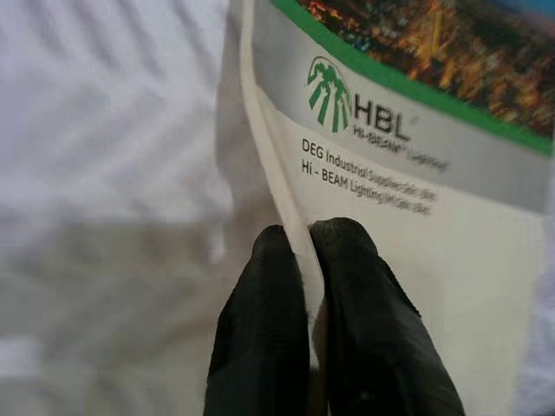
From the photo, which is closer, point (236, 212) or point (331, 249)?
point (331, 249)

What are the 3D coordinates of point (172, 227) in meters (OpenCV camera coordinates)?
(-0.033, 0.006, 0.108)

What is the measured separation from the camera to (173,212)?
108 mm

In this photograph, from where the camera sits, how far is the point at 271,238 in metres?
0.077

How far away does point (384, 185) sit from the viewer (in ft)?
0.421

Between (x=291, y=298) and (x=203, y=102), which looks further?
(x=203, y=102)

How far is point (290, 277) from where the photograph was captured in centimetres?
6.6

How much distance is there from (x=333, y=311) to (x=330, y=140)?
69mm

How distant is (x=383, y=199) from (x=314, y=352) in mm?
78

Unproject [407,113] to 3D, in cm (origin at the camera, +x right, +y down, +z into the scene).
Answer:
(4.8, -3.6, 13.3)

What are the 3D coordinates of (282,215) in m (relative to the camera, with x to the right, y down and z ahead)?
(0.001, 0.002, 0.084)

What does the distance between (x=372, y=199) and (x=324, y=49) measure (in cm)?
5.4

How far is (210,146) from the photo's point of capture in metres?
0.113

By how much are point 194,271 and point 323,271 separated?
5.4 centimetres

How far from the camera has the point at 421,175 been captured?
136 millimetres

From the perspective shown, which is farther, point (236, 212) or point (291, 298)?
point (236, 212)

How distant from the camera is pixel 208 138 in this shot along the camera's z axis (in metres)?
0.112

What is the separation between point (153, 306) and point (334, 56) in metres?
0.100

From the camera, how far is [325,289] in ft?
0.224

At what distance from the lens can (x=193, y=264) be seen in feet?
0.364
